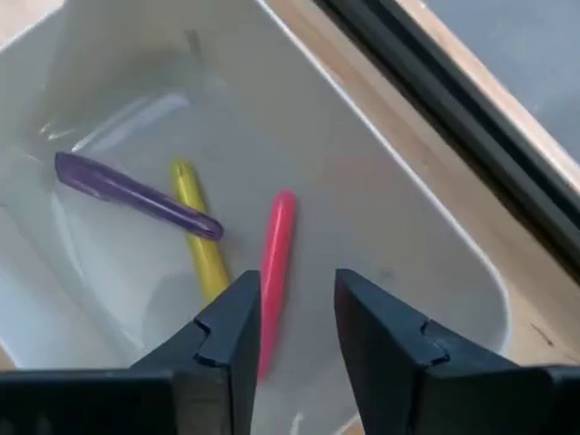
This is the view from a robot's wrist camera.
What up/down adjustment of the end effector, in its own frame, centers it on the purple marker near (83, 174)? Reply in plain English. About 10 millimetres up.
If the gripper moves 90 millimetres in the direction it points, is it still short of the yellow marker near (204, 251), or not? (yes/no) no
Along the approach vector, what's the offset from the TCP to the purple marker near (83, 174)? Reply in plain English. The purple marker near (83, 174) is 82 millimetres ahead.
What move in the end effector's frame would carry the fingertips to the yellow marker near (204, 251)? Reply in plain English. In the gripper's own frame, the offset from the fingertips to the yellow marker near (204, 251) is 38 millimetres to the left, 22 millimetres down and 67 millimetres forward.
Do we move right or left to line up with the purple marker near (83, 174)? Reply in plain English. Left.
